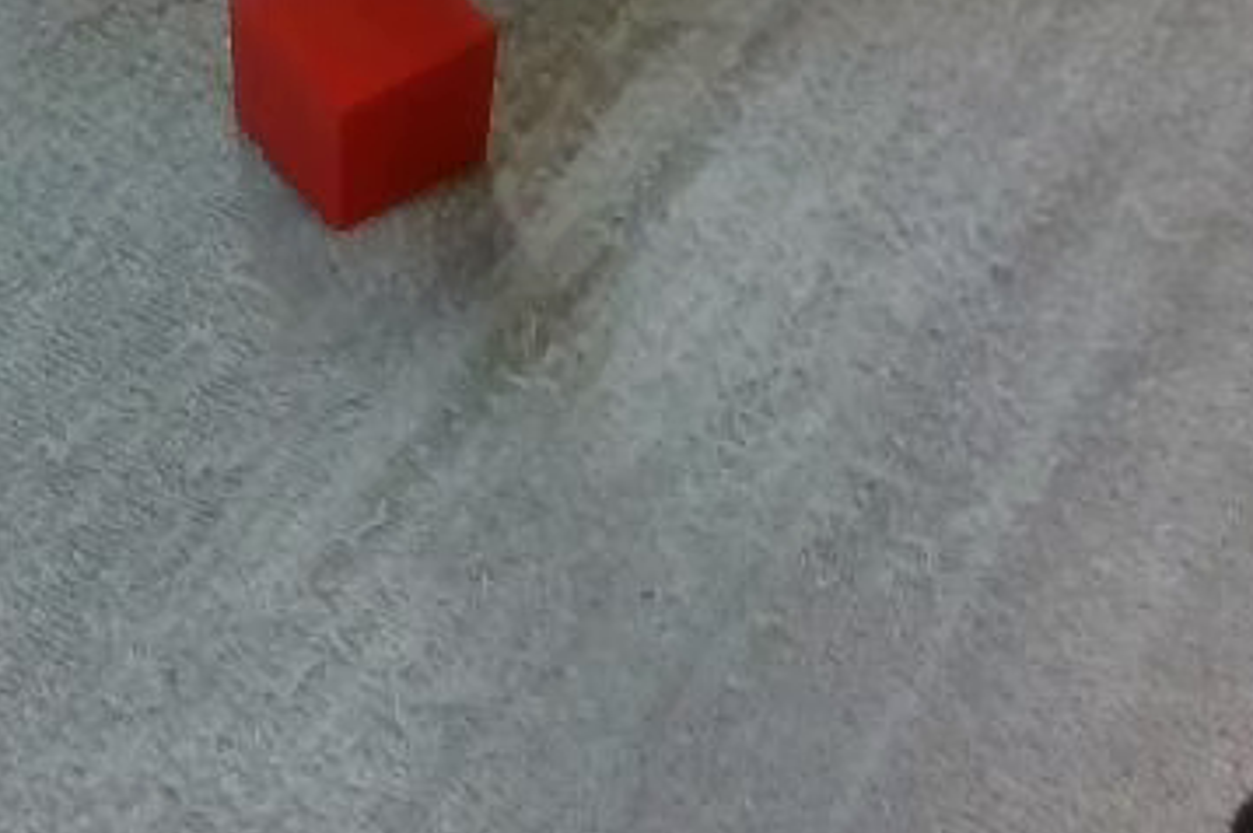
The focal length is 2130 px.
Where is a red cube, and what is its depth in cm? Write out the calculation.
Location: (358, 43)
Edges: (246, 130), (486, 14)
Span in pixels = sqrt((486 - 246)^2 + (130 - 14)^2) = 267 px
True span ≈ 5.6 cm
Depth = focal length * true span / span in pixels = 2130 * 5.6 / 267 = 44.7 cm
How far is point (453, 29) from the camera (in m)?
0.411
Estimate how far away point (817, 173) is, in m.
0.438
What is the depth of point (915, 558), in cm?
39.0
